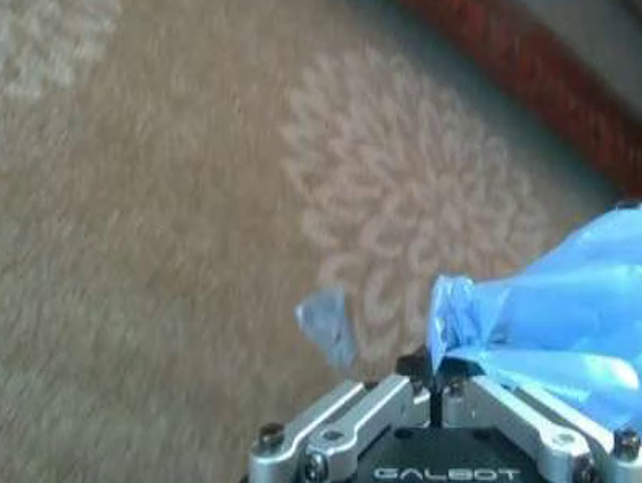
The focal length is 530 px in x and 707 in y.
Pixel (28, 399) has a depth from the camera of 341 mm.
Measured from the camera, the farther of pixel (229, 98) and pixel (166, 176) is pixel (229, 98).
Of the two, pixel (392, 12) and pixel (197, 41), the one nearest the camera is pixel (197, 41).
